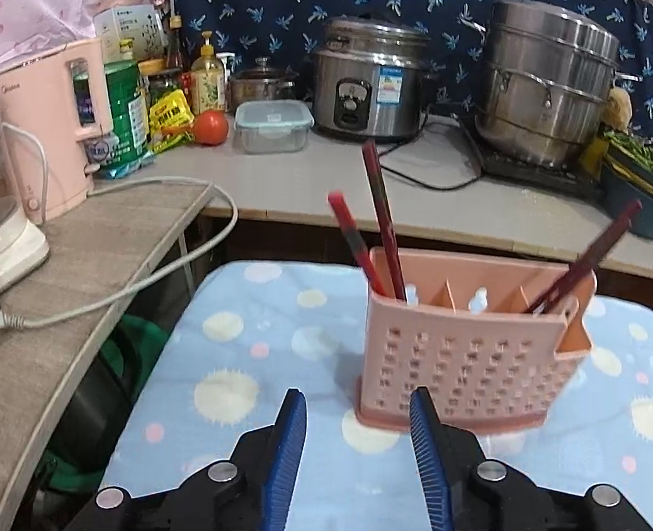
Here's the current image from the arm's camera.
Would the spot at pixel column 322, row 190 be more than 20 inches from the camera in this shot? Answer: yes
I want to know how far the spot at pixel column 554, row 2 is from the spot at pixel column 585, row 80. Tell me briefly. Answer: ~16.9 inches
Is the spot at pixel column 430, row 264 in excess of 30 inches from the lens? Answer: no
Camera-to-spot at pixel column 585, row 80 range? Answer in a sentence. Answer: The spot at pixel column 585, row 80 sits about 20.7 inches away.
